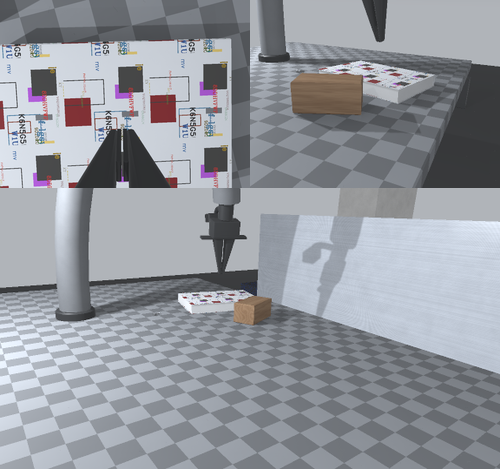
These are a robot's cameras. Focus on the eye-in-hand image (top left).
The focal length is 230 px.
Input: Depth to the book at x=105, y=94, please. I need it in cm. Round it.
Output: 21 centimeters.
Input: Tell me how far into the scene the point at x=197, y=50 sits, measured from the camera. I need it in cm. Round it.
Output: 21 centimeters.
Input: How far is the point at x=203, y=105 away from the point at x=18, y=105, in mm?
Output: 163 millimeters.
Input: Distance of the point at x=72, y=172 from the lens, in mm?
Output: 209 millimeters.
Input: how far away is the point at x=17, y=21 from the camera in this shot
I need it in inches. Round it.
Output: 9 inches.
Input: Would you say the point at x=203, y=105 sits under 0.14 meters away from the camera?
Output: No.
